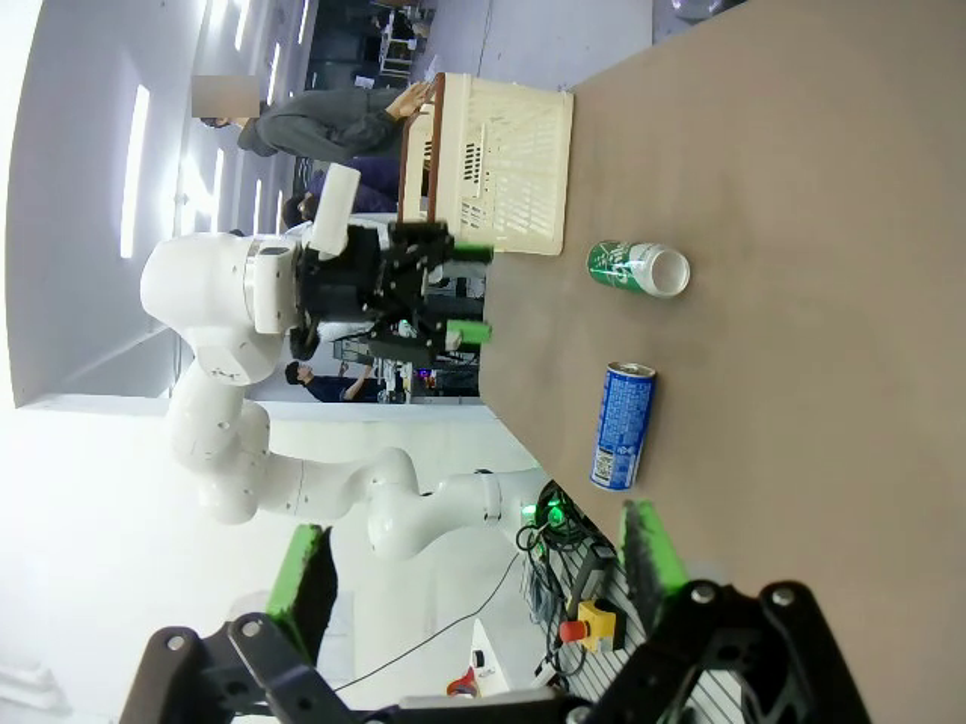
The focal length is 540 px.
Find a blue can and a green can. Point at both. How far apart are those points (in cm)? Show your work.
Blue can: at (624, 424), depth ≈ 55.0 cm
Green can: at (636, 264), depth ≈ 50.3 cm
Offset across the image ≈ 15.8 cm
Depth offset = 55.0 - 50.3 = 4.7 cm
Distance = sqrt(offset across the image^2 + depth offset^2) = sqrt(15.8^2 + 4.7^2) = 16.5 cm
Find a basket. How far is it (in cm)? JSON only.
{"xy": [492, 165], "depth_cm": 72.9}
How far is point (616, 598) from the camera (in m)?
0.867
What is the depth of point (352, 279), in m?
0.456
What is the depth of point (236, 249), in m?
0.452
